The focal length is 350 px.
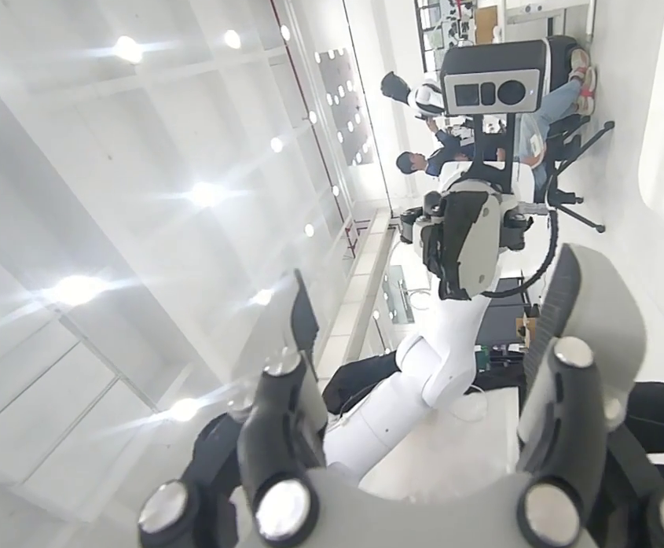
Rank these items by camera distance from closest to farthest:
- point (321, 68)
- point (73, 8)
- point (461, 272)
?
point (461, 272), point (73, 8), point (321, 68)

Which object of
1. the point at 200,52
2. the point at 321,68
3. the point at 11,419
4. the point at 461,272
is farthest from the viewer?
the point at 321,68

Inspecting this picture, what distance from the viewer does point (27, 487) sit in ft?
10.957

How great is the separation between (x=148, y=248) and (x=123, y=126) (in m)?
1.170

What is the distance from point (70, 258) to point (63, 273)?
140 millimetres

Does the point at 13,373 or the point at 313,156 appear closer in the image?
the point at 13,373

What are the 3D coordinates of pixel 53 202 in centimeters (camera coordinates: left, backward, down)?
(221.2, -361.4, -61.1)

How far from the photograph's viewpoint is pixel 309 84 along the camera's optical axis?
20.682 ft

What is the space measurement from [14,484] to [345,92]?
6328mm

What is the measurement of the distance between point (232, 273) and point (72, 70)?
230.3cm

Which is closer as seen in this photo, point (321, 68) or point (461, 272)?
point (461, 272)

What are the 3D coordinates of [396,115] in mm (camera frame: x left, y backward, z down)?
(-1224, -6236, -2922)

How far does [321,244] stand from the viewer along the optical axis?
6321 millimetres

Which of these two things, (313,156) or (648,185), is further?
(313,156)

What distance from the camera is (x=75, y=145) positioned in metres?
3.584

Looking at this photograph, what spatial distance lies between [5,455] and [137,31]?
12.642ft

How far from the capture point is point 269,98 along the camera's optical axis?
217.14 inches

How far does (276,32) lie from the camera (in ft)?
19.101

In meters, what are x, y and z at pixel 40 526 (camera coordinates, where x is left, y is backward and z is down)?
(2.117, -3.402, 1.923)

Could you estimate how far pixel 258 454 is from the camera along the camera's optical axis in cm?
7.5

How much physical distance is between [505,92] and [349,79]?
23.096ft

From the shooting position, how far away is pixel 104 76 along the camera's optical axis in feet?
12.486

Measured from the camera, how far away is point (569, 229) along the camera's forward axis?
8.822ft
